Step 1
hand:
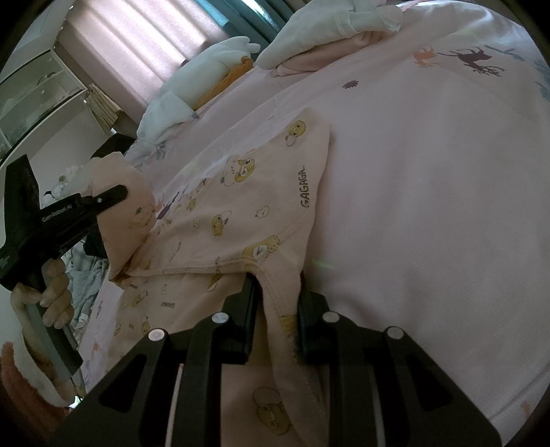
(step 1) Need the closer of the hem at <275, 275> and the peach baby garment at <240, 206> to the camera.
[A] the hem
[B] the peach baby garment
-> A
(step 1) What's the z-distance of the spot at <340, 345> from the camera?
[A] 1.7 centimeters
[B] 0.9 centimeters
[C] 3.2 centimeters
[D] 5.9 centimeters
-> D
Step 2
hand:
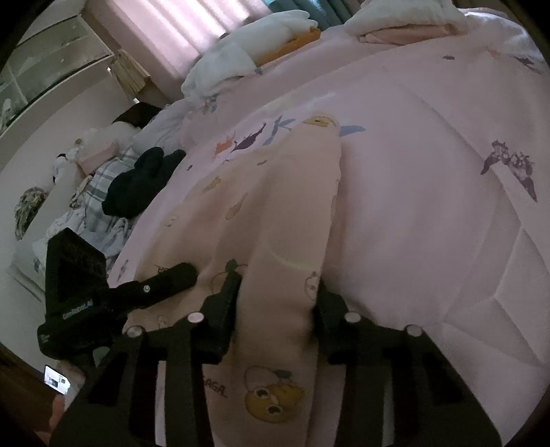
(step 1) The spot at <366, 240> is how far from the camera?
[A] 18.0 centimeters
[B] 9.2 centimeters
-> B
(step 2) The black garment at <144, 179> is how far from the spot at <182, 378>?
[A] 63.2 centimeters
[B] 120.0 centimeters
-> A
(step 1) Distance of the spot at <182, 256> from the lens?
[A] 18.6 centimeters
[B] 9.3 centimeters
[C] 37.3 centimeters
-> A
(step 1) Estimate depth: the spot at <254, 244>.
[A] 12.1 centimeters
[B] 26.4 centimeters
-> A
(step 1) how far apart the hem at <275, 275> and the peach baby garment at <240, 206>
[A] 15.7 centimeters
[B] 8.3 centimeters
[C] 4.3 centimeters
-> B
